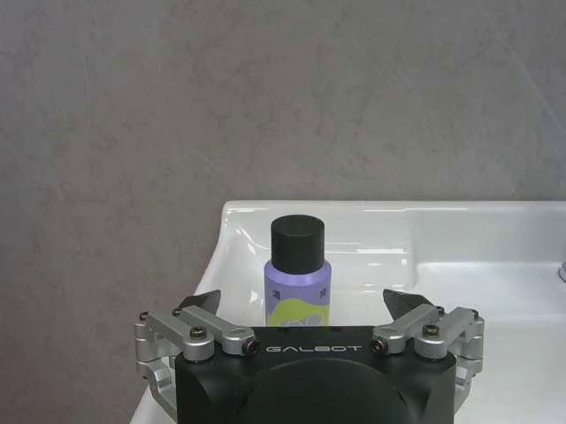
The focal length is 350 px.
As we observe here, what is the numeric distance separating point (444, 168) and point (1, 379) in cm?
72.5

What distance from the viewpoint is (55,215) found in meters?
0.435

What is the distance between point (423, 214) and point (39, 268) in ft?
1.630

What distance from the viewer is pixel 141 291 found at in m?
0.475

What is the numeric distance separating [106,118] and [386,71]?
30.7cm

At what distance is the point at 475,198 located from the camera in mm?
404

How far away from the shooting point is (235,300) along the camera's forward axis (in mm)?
310

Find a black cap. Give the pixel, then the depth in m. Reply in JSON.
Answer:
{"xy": [298, 245], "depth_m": 0.204}

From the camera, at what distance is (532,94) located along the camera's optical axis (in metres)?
0.359

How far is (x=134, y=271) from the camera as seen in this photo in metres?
0.462

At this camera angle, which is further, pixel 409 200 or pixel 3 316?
pixel 3 316

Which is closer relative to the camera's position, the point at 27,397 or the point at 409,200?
the point at 409,200

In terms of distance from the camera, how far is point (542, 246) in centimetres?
38.7

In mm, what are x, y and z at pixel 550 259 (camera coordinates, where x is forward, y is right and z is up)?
(388, 298, -48)

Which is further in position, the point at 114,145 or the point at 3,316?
the point at 3,316

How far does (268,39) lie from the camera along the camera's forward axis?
1.146ft

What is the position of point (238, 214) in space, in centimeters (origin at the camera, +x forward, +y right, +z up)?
(39.2, -5.2, 0.2)

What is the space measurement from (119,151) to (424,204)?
353 millimetres
